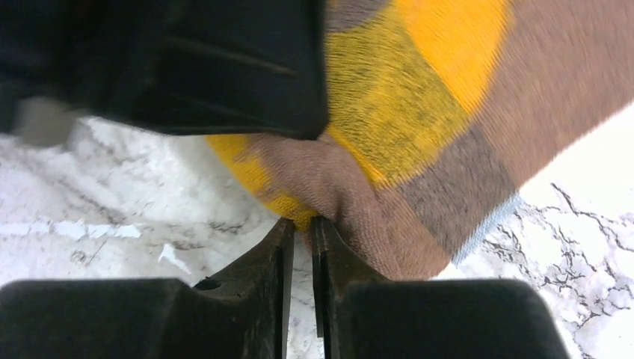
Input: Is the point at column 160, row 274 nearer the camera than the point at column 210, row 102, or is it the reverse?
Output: point at column 210, row 102
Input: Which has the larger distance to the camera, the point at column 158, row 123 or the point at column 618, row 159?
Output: point at column 618, row 159
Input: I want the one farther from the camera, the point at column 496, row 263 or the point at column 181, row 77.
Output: point at column 496, row 263
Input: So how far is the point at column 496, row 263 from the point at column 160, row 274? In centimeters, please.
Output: 17
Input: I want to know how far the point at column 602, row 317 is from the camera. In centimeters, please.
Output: 19
